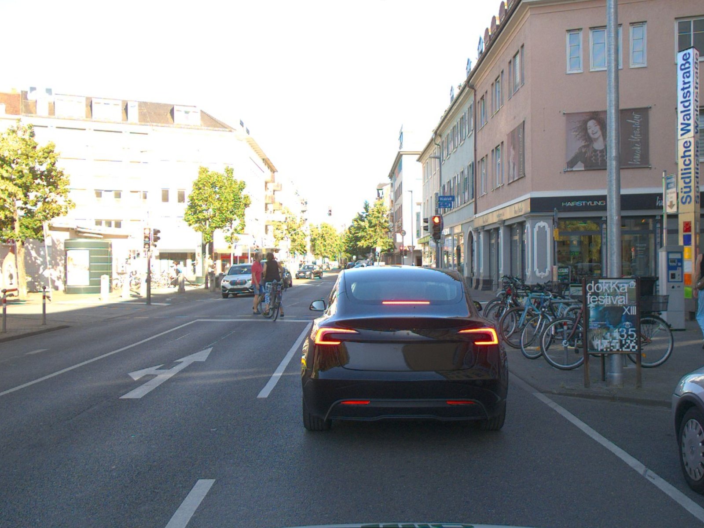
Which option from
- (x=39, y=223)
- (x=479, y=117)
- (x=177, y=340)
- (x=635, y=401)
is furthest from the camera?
(x=479, y=117)

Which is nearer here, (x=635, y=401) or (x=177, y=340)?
(x=635, y=401)

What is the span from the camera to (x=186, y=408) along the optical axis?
7.55 metres

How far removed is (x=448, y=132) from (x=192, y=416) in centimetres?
4500

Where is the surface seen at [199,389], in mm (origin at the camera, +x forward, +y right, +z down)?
(8698, -1851, 1445)

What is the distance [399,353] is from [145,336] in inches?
431

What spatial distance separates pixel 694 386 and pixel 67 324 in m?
18.3

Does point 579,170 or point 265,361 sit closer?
point 265,361

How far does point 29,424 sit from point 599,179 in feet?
76.8

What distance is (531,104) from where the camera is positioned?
27.2 meters

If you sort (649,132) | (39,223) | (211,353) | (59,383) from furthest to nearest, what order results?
(39,223) > (649,132) > (211,353) > (59,383)

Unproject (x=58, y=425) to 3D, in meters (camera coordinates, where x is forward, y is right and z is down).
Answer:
(6.87, -2.78, 1.46)

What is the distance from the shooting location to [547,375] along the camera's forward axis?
9352 mm

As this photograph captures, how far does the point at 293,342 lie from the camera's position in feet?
44.8

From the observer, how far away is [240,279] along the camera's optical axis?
34527 mm

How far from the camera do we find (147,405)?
7738 mm

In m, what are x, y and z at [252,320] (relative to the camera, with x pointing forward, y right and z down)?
(18.85, -2.61, 1.41)

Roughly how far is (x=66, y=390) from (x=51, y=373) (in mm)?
1788

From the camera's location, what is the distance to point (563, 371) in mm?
9758

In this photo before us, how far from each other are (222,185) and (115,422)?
38.6 meters

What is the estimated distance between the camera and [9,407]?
8.05 meters

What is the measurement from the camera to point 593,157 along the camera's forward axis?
26395 mm

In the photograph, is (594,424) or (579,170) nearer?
(594,424)
